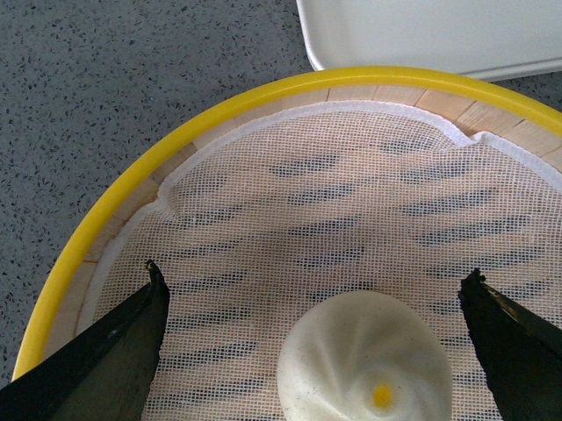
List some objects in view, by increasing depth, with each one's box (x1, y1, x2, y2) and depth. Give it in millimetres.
white dough bun: [277, 291, 452, 421], 104 mm
round yellow-rimmed tray: [14, 68, 562, 377], 124 mm
white mesh cloth: [80, 101, 562, 421], 145 mm
white plastic tray: [297, 0, 562, 80], 191 mm

